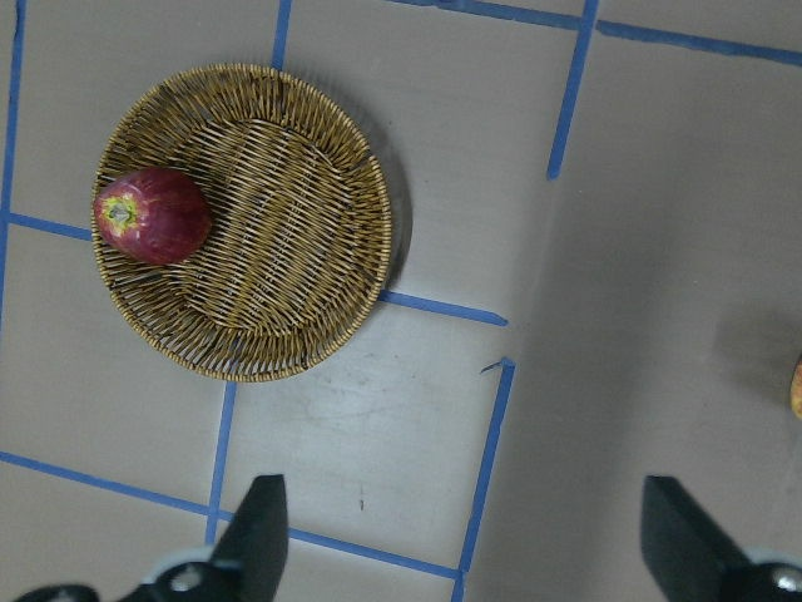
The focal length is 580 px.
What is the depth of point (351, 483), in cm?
52.2
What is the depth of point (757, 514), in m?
0.48
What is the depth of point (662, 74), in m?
0.44
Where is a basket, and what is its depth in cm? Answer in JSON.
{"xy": [285, 276], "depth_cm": 49.8}
